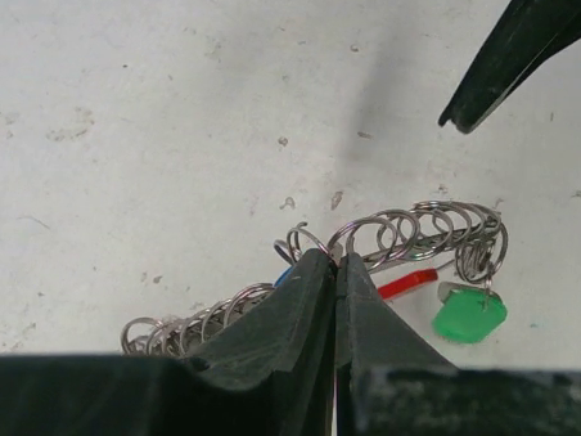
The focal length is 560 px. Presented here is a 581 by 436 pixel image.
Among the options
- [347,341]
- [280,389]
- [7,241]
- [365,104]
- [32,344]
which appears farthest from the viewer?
[365,104]

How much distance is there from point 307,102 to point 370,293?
0.706 feet

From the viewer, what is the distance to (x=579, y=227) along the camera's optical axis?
264mm

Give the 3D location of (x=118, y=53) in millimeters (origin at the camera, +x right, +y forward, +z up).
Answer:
(-98, 330, 95)

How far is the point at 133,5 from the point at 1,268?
6.86 inches

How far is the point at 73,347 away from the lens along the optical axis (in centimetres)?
25.3

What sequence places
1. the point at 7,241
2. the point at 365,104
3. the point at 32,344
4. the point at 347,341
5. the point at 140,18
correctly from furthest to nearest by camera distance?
the point at 140,18 → the point at 365,104 → the point at 7,241 → the point at 32,344 → the point at 347,341

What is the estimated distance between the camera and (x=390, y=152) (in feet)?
0.953

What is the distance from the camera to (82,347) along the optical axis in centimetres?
25.5

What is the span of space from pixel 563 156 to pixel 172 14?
243mm

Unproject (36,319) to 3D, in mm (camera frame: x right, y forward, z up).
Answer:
(-111, 260, -44)

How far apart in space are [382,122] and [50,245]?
0.578 feet

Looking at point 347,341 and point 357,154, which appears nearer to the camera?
point 347,341

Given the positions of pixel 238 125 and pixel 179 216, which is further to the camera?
pixel 238 125

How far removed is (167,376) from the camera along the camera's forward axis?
1.51 inches

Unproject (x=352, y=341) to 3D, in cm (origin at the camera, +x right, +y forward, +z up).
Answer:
(1.0, 8.5, -1.9)

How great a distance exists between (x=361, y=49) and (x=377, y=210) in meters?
0.108

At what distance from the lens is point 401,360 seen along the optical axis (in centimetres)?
7.7

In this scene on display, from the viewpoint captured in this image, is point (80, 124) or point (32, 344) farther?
point (80, 124)

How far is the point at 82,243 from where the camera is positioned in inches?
10.85

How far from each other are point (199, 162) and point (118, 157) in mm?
42

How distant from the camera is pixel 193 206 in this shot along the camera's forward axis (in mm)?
282

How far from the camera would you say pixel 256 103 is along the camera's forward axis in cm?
30.9
